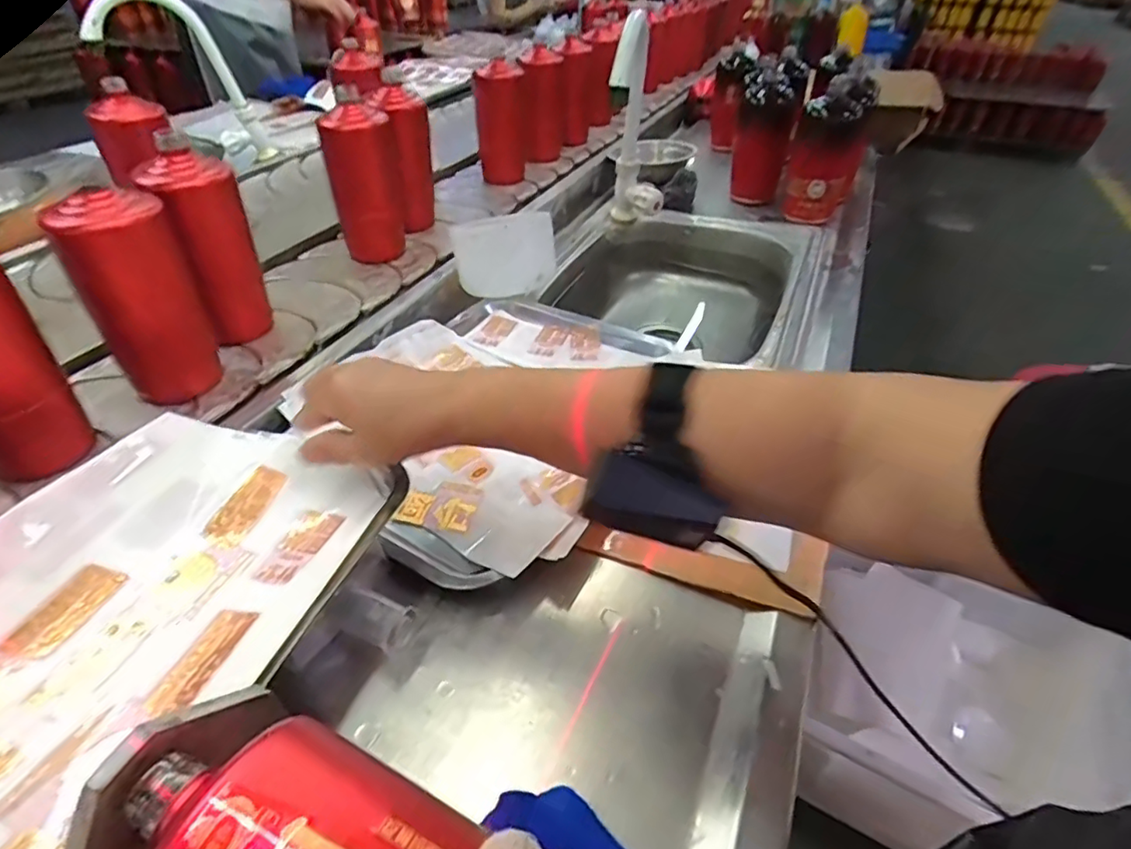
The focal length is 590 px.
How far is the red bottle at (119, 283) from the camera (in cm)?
51.2
